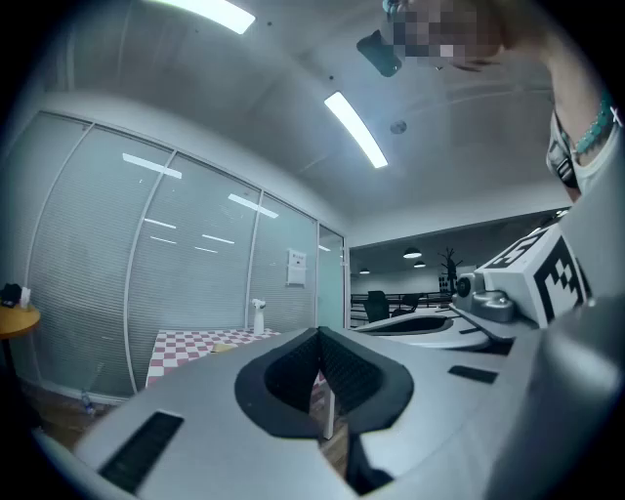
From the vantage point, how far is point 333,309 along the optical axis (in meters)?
2.473

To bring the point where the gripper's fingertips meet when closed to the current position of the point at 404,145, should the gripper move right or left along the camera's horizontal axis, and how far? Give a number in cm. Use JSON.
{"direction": "right", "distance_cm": 129.6}

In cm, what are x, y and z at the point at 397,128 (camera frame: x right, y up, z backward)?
(88.4, 132.0, -117.4)

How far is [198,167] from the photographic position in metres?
1.159

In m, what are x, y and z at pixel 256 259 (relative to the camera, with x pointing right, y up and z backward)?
(-0.643, -0.082, -1.554)

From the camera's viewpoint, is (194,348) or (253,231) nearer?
(194,348)

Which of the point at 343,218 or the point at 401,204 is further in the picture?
the point at 343,218

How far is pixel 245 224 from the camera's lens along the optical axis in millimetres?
1517

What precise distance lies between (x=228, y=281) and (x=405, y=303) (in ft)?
6.036

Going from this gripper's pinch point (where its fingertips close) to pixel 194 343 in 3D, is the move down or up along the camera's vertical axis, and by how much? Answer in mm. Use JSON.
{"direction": "down", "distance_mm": 557}

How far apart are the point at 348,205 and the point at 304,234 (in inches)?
65.60

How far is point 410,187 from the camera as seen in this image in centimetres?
246.2

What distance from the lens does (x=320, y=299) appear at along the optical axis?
2266 millimetres

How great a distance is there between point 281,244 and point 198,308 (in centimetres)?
115.4

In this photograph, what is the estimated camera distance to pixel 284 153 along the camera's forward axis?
6.828 ft

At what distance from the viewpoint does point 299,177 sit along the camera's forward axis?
228.1cm

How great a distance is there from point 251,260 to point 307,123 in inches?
74.35

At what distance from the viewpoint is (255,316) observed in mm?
1207

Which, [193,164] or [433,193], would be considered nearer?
[193,164]

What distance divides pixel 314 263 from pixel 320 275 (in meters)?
0.251

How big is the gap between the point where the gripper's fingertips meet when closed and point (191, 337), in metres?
1.284

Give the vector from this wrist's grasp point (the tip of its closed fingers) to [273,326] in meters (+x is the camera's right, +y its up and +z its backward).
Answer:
(-0.483, -0.814, -1.459)

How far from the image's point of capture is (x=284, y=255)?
1.859 meters

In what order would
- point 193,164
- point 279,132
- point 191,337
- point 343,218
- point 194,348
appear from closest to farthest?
1. point 194,348
2. point 191,337
3. point 193,164
4. point 279,132
5. point 343,218

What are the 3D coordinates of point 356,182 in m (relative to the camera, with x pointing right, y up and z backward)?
(0.785, 1.309, -2.557)

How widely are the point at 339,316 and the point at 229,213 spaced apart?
2416mm

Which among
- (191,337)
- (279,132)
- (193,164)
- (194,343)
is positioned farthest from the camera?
(279,132)
